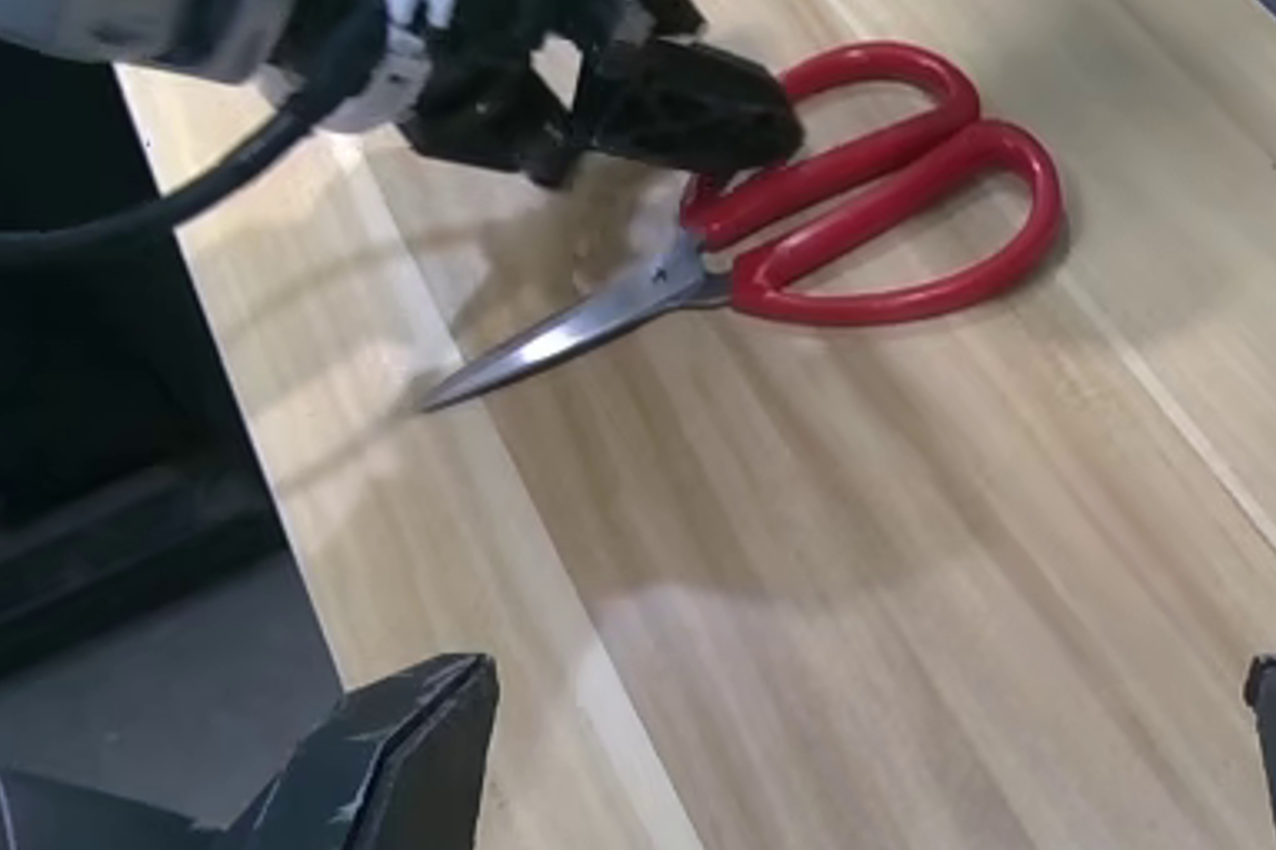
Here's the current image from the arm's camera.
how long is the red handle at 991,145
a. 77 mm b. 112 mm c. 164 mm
a
